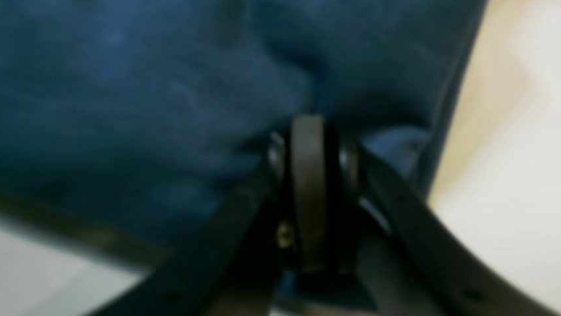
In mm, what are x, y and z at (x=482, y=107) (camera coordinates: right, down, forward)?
(74, -18, 124)

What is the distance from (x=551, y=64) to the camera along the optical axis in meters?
0.122

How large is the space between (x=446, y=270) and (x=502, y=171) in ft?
0.262

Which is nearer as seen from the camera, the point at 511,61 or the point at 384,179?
the point at 384,179

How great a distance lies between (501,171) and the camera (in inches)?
4.67

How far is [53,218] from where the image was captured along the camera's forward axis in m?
0.143

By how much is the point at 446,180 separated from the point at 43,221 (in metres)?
0.148

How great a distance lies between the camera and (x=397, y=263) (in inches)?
2.73

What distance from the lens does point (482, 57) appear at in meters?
0.127

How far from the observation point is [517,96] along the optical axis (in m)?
0.122

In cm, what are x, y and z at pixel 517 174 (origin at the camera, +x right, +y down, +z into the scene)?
(8.3, 0.6, 11.7)

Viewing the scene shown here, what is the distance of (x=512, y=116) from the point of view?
12.1cm

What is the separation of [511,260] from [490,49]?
3.03 inches

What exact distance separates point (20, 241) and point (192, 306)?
119mm

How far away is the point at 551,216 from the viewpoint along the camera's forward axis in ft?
0.371

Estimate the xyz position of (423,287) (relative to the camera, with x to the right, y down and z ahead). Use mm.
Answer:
(24, 22, 58)

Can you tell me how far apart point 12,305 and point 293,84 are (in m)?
0.127

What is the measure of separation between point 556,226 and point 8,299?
0.640 feet

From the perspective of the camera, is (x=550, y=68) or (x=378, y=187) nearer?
(x=378, y=187)

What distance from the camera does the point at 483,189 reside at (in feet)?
0.389

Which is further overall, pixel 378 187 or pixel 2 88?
pixel 2 88
